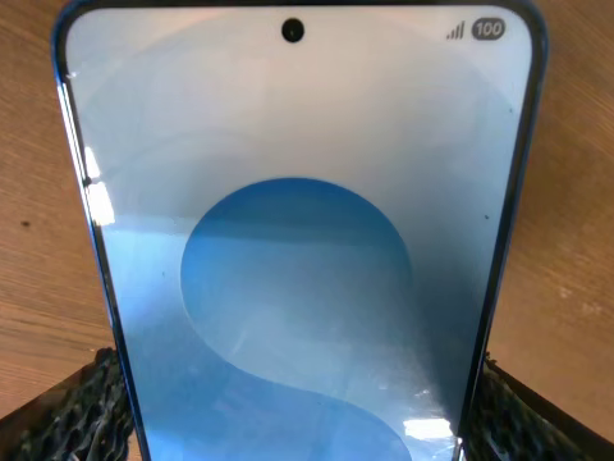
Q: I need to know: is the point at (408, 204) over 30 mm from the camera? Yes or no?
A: Yes
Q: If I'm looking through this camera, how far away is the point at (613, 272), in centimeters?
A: 34.0 cm
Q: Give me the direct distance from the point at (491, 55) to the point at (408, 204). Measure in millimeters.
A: 26 mm
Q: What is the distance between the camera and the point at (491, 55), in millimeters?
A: 62 mm
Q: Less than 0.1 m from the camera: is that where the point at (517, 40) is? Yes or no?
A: Yes
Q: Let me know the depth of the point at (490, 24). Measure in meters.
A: 0.060 m
